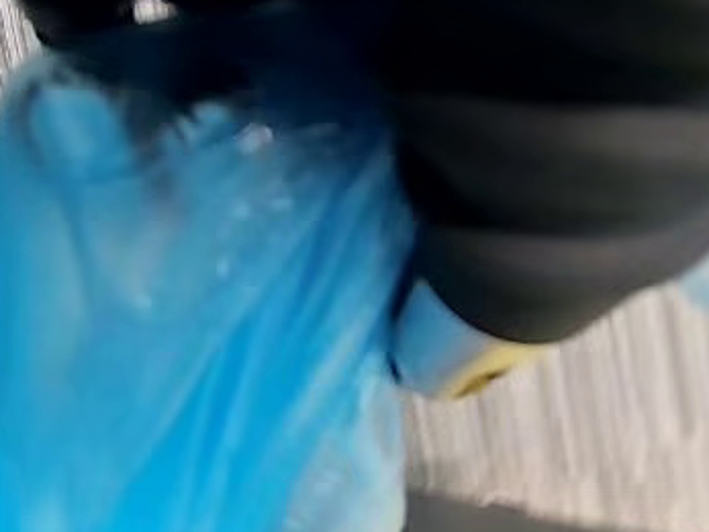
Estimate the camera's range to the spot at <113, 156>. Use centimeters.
Roughly 7.9 cm.
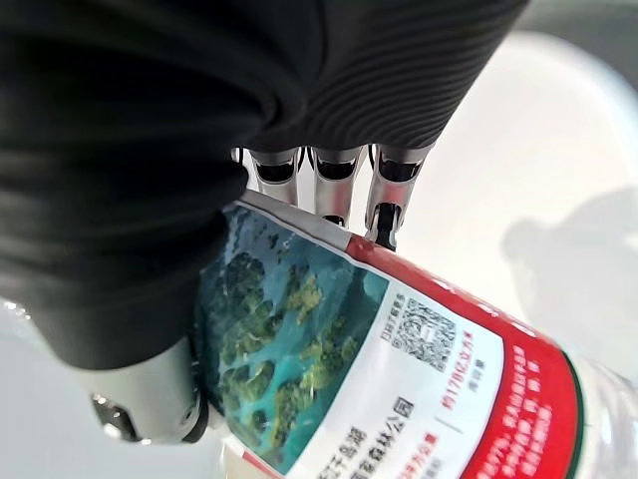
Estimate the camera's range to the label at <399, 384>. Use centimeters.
Roughly 6.9 cm.
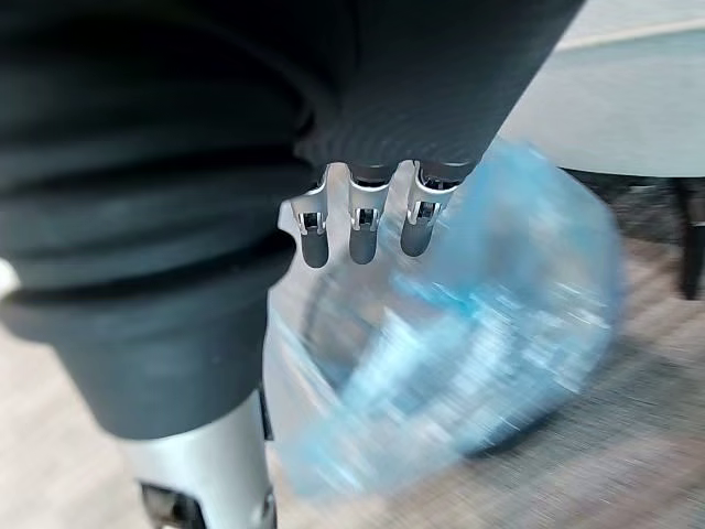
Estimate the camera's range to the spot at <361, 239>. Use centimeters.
Roughly 17.0 cm.
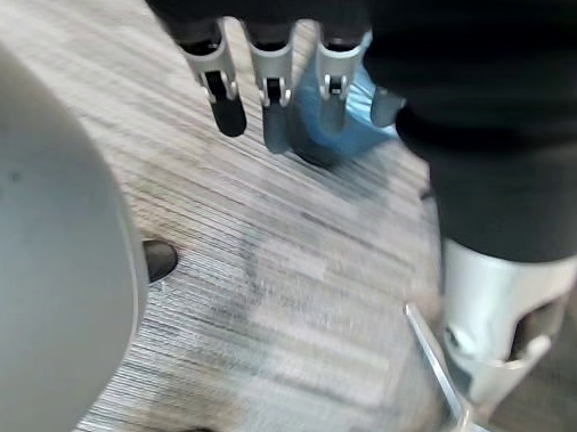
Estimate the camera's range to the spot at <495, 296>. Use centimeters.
Roughly 5.8 cm.
